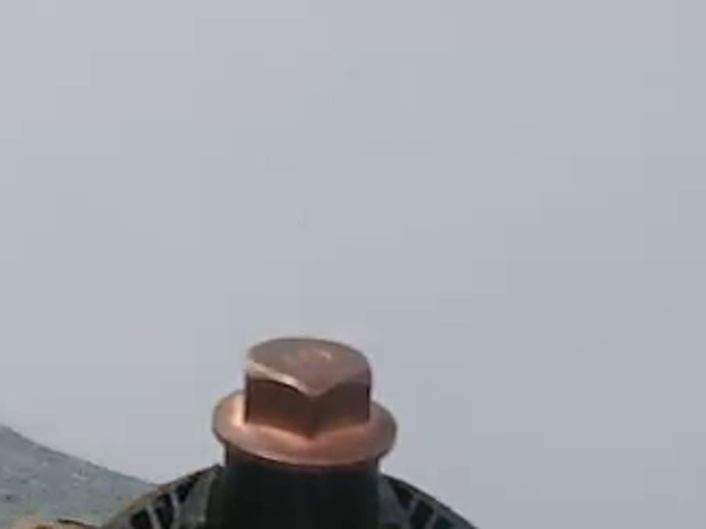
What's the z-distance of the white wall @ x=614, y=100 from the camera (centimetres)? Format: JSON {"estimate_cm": 43.2}
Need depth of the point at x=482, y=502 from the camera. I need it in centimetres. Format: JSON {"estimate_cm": 47.7}
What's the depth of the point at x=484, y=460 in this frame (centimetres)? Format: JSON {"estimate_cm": 47.7}
